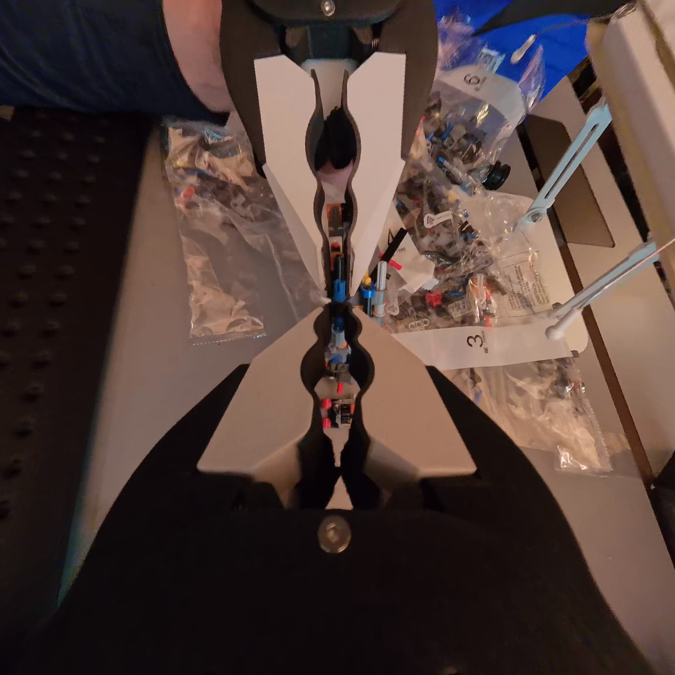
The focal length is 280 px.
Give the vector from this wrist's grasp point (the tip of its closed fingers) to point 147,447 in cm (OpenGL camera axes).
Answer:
(-13.9, -9.5, -5.4)

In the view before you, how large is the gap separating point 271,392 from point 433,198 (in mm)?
299

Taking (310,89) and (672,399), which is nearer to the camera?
(310,89)

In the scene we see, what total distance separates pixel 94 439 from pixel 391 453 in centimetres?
23.3

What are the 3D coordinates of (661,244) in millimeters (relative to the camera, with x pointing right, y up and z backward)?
(201, 58, -176)

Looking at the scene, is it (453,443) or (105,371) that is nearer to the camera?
(453,443)

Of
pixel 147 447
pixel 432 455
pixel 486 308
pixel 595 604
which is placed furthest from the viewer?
pixel 486 308

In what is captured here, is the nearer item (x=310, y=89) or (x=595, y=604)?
(x=595, y=604)

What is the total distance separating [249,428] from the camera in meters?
0.07

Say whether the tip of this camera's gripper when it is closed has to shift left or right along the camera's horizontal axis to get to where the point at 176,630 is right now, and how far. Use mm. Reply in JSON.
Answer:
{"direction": "left", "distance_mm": 23}

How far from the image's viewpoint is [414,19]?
0.12 metres

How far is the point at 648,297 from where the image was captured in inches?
15.63

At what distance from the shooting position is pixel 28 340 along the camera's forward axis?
0.19 m

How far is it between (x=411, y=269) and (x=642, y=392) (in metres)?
0.33

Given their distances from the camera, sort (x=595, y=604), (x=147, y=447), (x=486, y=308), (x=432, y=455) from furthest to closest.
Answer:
(x=486, y=308)
(x=147, y=447)
(x=432, y=455)
(x=595, y=604)

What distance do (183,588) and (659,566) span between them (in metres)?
0.44

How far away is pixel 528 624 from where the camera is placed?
0.132ft

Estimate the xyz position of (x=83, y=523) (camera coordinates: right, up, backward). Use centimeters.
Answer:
(-16.6, -12.2, -18.5)

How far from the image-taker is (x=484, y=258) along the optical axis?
297 millimetres

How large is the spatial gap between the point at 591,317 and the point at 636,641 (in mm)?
316

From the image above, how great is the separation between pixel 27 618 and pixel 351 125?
303mm

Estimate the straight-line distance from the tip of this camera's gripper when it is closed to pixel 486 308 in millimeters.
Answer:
220

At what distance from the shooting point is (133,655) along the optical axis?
37mm

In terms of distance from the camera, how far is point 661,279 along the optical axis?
1.406 ft

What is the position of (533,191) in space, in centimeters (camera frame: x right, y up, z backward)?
(28.5, 21.2, -41.1)

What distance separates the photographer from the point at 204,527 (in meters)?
0.05

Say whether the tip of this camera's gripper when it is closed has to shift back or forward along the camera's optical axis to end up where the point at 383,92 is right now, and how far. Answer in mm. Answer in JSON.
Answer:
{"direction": "back", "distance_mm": 32}
